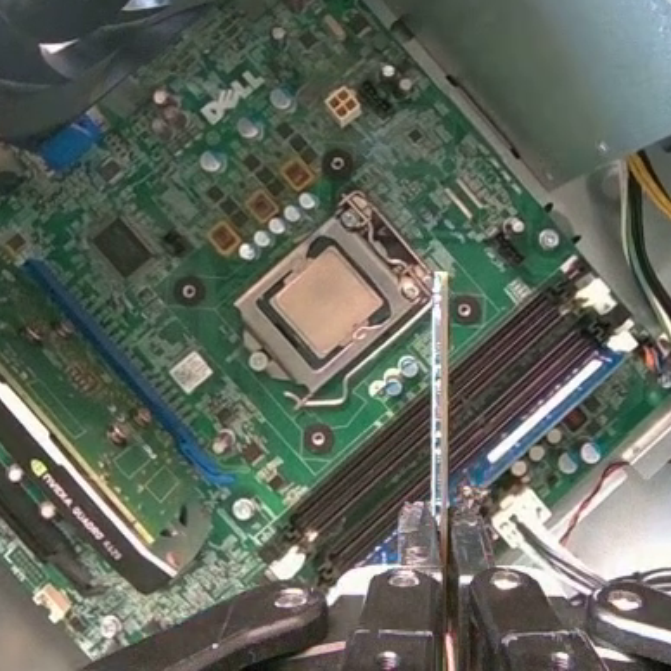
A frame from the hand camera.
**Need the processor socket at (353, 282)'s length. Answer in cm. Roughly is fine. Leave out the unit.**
7

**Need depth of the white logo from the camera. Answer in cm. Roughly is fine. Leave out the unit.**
27

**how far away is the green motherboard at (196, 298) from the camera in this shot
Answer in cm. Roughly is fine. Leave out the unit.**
26

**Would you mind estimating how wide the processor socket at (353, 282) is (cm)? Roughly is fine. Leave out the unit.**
5

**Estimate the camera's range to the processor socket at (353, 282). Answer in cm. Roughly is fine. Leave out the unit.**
26

